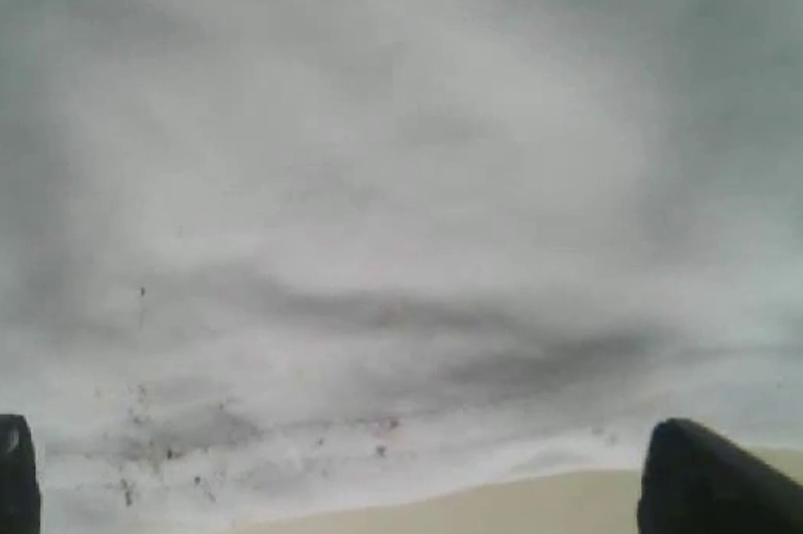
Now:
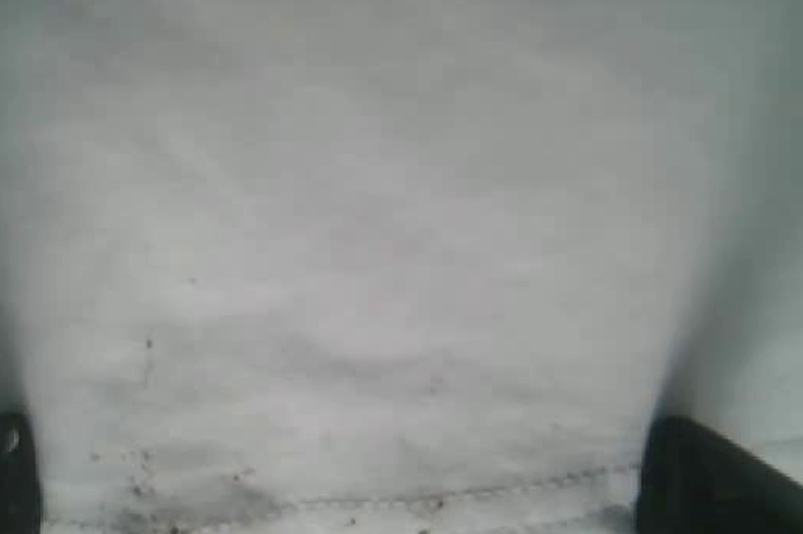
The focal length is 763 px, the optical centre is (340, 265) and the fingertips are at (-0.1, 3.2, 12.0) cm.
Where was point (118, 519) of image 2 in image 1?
[120, 446]
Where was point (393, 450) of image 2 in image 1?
[355, 378]
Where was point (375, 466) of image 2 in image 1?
[340, 392]
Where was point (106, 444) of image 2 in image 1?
[107, 383]
